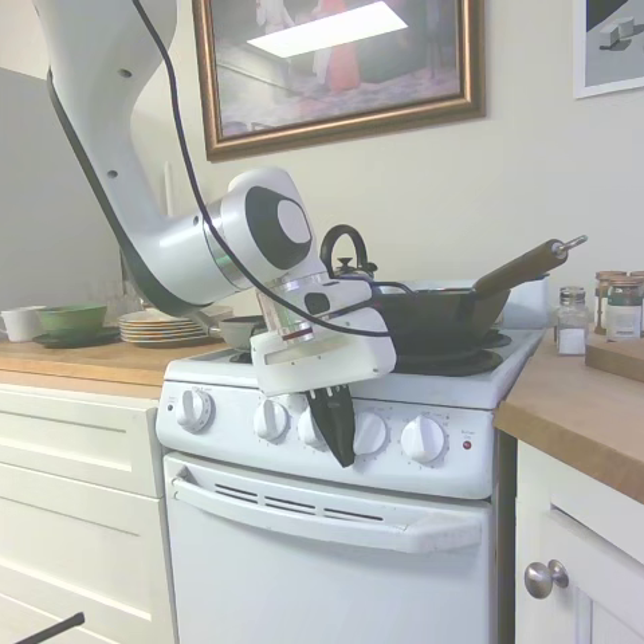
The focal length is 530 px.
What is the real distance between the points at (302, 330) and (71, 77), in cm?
31.7
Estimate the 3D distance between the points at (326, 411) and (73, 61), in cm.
41.9
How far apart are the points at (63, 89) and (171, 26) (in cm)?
10.4
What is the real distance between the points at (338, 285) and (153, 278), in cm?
19.0
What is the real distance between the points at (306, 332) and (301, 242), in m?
0.114
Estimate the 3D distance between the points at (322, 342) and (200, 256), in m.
0.167
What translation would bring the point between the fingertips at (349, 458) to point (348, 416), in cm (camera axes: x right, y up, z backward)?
-0.2, 5.1, 1.2
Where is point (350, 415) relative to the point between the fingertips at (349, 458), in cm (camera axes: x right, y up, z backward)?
0.1, 5.2, 0.8
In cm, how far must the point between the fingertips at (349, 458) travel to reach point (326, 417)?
5.6
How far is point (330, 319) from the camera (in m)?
0.559
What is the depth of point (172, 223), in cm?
52.0
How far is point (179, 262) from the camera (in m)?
0.507
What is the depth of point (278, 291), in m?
0.581
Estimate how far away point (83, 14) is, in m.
0.399
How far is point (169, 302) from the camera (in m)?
0.532
